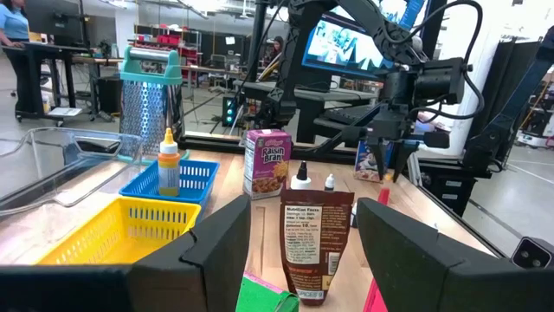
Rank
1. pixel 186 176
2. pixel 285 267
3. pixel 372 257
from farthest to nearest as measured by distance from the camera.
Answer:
pixel 186 176
pixel 285 267
pixel 372 257

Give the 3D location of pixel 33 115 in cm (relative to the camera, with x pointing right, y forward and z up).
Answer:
(-277.5, 312.7, 48.3)

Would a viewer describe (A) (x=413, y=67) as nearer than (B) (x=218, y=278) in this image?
No

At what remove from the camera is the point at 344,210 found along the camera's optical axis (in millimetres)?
289

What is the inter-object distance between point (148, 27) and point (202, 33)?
2.112 ft

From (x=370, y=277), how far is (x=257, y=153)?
282 millimetres

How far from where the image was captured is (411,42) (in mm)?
470

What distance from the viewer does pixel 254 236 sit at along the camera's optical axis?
446 mm

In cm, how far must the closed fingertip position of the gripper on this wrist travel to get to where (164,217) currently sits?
30.3

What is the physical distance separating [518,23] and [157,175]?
3.504 meters

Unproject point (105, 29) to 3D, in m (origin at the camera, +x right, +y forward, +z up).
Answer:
(-2.103, 3.349, 1.563)

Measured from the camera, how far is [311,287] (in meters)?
0.314

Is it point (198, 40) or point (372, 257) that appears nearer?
point (372, 257)

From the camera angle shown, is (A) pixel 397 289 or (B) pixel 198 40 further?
(B) pixel 198 40

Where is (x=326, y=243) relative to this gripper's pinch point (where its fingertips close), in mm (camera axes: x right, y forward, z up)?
(40, 189, -71)

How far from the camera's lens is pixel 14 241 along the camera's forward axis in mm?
354

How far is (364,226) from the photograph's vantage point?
98mm

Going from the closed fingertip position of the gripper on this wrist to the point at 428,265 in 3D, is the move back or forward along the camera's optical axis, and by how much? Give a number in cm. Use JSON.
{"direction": "back", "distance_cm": 4.5}

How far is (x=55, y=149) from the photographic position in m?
0.479

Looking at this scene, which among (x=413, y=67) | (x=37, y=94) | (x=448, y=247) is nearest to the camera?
(x=448, y=247)

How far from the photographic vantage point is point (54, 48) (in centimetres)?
306.5

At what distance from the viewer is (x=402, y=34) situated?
476 mm

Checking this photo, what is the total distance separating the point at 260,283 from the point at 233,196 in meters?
0.399

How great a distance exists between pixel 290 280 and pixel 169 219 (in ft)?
0.564

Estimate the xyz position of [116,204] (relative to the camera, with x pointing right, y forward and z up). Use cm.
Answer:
(-20.4, 34.9, -5.7)

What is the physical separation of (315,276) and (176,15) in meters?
3.928

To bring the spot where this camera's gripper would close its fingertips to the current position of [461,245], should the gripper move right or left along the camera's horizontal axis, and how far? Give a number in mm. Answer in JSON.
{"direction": "right", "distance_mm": 34}
